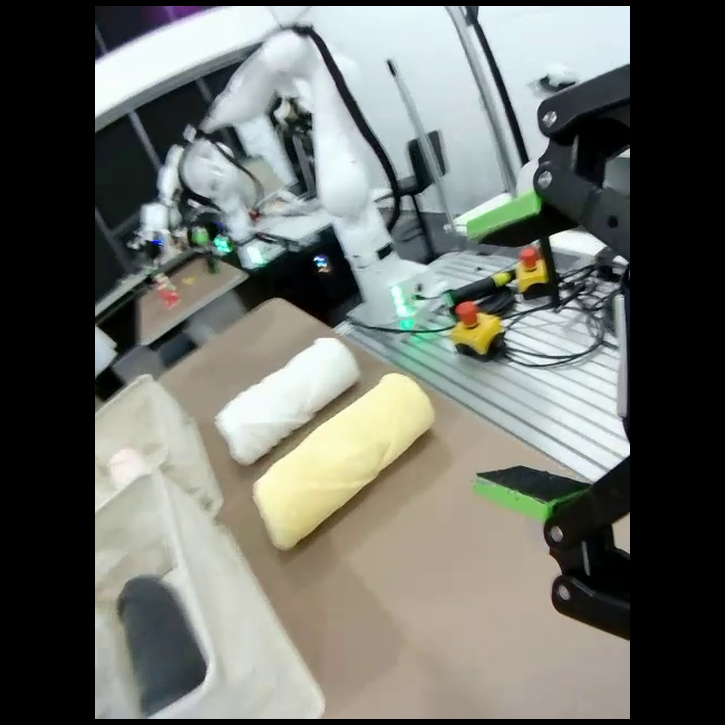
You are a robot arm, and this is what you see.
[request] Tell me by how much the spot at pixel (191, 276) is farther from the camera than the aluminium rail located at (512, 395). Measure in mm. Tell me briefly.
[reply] 1475mm behind.
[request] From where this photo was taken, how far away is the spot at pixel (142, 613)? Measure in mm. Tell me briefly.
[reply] Approximately 305mm.
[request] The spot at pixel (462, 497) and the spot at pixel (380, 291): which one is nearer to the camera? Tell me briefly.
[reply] The spot at pixel (462, 497) is closer to the camera.
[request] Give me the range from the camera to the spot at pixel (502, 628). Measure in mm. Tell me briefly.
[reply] Somewhere near 264mm.
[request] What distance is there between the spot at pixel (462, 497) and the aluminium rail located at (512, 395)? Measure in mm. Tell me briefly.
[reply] Straight line: 322mm.
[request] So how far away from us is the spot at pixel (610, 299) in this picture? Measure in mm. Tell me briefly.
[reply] About 729mm.
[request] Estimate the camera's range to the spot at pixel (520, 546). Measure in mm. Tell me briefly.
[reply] It's roughly 315mm from the lens.
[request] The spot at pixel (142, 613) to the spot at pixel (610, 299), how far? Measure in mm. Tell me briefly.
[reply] Close to 926mm.
